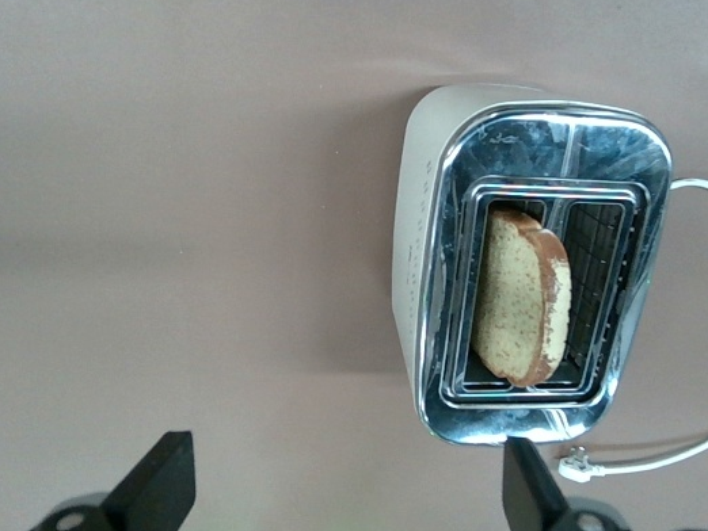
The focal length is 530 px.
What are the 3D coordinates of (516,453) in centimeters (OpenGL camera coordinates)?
(4.2, -4.9, -13.4)

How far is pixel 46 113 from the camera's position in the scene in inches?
17.87

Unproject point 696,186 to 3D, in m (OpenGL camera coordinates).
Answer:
(0.344, 0.080, -0.500)

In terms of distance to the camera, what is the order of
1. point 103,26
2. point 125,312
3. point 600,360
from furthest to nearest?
point 125,312 → point 103,26 → point 600,360

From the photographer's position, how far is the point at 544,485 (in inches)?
4.59

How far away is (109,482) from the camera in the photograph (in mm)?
609

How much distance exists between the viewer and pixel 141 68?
443 mm

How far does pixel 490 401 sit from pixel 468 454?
0.280 metres

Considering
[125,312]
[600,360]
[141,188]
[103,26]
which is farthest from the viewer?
[125,312]

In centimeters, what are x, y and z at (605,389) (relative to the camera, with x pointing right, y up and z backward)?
(18.4, -9.1, -37.2)

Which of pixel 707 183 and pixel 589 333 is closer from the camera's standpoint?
pixel 589 333

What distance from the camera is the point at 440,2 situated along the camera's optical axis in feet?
1.411

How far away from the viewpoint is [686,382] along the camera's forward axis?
59.5 cm

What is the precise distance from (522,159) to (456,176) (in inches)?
1.59

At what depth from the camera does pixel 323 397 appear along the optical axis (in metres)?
0.579

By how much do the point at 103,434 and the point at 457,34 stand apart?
1.774 ft

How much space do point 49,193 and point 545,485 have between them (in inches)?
19.40

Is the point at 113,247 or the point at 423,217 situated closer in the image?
the point at 423,217

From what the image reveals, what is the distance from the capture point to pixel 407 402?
58.7 cm

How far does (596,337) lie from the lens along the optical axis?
0.361 meters

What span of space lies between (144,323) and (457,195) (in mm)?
364

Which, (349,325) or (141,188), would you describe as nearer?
(141,188)

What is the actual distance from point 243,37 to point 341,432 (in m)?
0.419
